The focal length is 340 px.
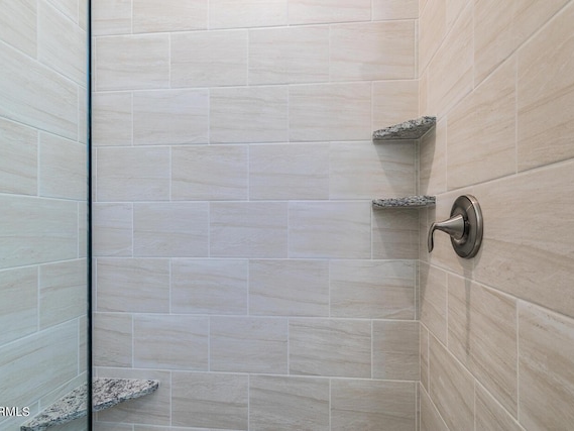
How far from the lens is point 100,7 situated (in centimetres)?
123

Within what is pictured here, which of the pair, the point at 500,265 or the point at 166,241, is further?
the point at 166,241

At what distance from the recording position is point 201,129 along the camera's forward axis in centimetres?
122

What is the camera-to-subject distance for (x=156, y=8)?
1.22m

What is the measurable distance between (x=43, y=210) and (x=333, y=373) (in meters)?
1.06

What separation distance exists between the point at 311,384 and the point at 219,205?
70cm

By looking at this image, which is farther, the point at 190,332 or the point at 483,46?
the point at 190,332

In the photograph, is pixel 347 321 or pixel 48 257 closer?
pixel 48 257

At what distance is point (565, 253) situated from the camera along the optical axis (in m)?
0.48

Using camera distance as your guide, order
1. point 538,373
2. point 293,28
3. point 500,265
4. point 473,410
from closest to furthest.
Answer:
point 538,373, point 500,265, point 473,410, point 293,28

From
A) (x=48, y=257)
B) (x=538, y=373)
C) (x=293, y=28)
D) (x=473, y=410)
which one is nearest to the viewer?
(x=538, y=373)

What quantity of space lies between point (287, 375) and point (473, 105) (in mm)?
997

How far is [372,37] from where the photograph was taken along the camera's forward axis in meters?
1.18

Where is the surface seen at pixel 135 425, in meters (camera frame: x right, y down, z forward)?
(-0.55, 0.76, 1.23)

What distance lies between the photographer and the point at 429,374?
3.56ft

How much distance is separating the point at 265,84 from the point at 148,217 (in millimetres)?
631

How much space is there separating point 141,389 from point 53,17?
4.12 ft

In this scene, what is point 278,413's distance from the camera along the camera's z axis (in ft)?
3.94

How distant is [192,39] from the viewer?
1212 millimetres

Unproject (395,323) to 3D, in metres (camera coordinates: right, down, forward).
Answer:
(0.37, 0.37, 1.19)

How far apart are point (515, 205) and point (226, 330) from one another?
3.14ft

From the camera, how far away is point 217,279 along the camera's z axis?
3.97ft

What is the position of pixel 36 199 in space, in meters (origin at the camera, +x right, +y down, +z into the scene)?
(-0.73, -0.05, 0.97)
